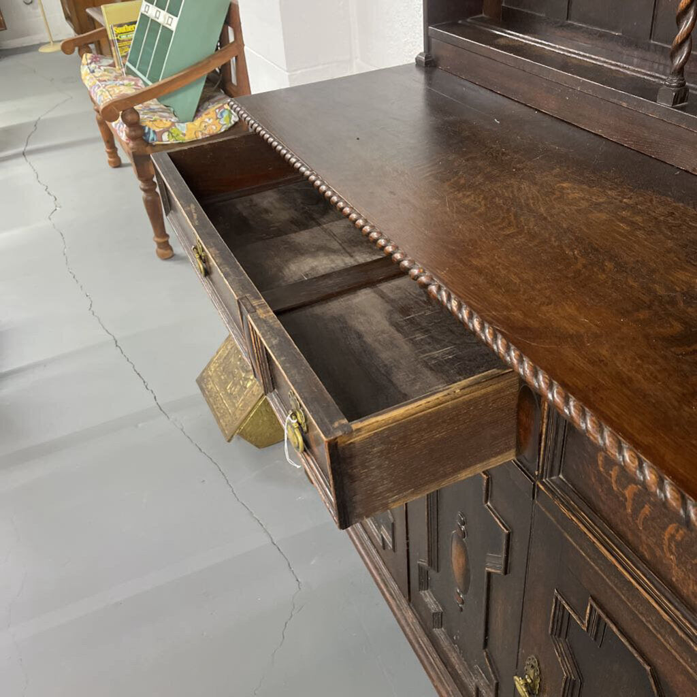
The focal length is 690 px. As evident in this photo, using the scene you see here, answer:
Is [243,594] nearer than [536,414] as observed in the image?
No

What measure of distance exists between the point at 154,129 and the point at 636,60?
1.98 metres

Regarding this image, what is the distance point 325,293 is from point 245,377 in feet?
2.87

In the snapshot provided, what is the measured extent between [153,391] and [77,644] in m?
0.83

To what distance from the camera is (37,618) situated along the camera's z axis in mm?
1468

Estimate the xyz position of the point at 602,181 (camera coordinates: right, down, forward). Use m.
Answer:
(0.32, -0.21, 0.86)

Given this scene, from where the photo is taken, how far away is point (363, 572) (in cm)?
151

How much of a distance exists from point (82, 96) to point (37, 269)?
8.59 feet

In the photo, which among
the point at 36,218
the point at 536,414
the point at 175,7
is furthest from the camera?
the point at 36,218

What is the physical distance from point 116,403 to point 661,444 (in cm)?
181

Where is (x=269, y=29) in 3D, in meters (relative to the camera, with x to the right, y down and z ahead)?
(-0.23, -0.95, 2.04)

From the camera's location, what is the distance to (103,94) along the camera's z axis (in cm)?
286

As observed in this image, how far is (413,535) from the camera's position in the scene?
3.90 ft

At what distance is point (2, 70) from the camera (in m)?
5.70

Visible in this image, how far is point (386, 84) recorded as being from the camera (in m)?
1.28

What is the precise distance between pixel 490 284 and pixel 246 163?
0.80 m

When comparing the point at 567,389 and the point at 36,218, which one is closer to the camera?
the point at 567,389

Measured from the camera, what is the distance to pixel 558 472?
71 cm

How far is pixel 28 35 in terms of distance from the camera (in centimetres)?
653

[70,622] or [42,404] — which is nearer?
[70,622]

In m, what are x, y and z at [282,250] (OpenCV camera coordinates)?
(-0.11, -0.17, 1.20)

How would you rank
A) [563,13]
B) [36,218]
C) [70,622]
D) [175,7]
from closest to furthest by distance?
[563,13] < [70,622] < [175,7] < [36,218]

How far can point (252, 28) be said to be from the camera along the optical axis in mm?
2213
